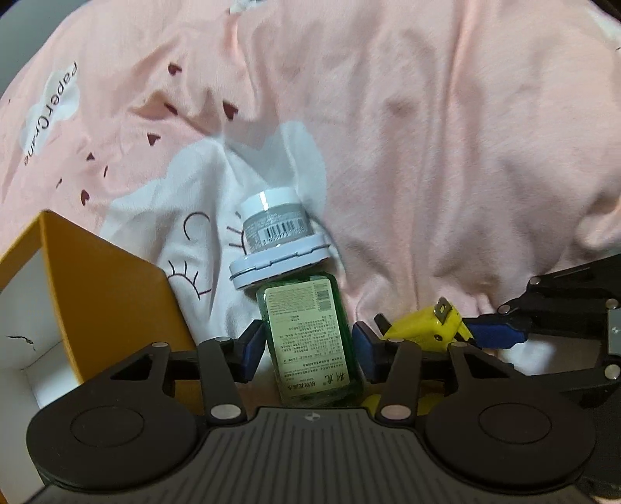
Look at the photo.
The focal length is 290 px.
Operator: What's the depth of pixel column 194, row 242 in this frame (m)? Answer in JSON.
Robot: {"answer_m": 0.177}
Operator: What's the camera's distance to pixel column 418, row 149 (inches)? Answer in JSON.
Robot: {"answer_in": 5.0}
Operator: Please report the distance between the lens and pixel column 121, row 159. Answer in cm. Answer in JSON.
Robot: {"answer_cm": 17.7}
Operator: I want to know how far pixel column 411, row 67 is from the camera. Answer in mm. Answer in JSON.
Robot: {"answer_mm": 112}
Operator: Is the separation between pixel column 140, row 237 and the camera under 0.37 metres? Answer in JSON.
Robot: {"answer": true}
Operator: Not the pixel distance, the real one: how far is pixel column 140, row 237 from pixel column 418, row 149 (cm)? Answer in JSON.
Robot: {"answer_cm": 17.3}
